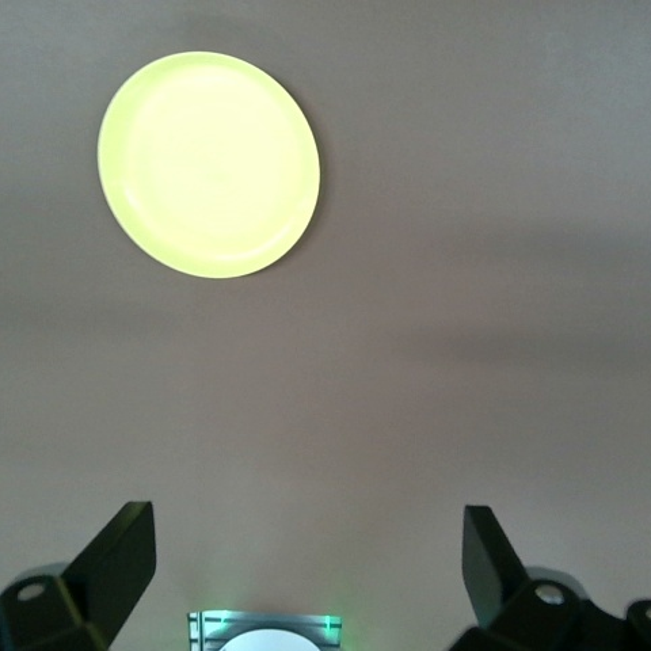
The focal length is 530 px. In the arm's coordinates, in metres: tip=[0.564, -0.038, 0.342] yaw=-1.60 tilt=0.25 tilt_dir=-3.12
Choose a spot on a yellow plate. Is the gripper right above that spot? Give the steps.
Yellow plate: at (208, 155)
Going straight down, the gripper lands at: (328, 258)
Offset right in the picture ≈ -0.103 m
Offset up in the picture ≈ 0.094 m
Picture right, in the arm's axes = (cos(yaw), sin(yaw)) = (cos(-1.60), sin(-1.60)) = (-0.029, -1.000)
Picture up, in the arm's axes = (-sin(yaw), cos(yaw)) = (1.000, -0.029)
Move = offset right × picture right + offset up × picture up = -0.103 × (-0.029, -1.000) + 0.094 × (1.000, -0.029) = (0.097, 0.100) m
Target = tip + move = (0.564, -0.038) + (0.097, 0.100) = (0.661, 0.062) m
Length of the move = √(0.097² + 0.100²) = 0.139 m
Lined up (within 0.02 m)? 0.139 ≥ 0.02, so no
